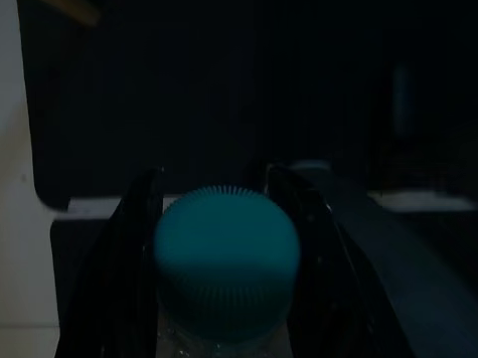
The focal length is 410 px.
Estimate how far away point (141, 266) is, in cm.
7.3
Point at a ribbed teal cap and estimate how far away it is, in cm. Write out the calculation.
Position in the image: (225, 244)
Endpoints: (156, 264), (298, 264)
Apparent span = 298 - 156 = 142 px
Actual span ~ 2.5 cm
Distance from the camera = focal length * actual span / apparent span = 410 * 2.5 / 142 = 7.2 cm
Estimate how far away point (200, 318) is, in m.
0.069
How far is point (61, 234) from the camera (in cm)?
60.6
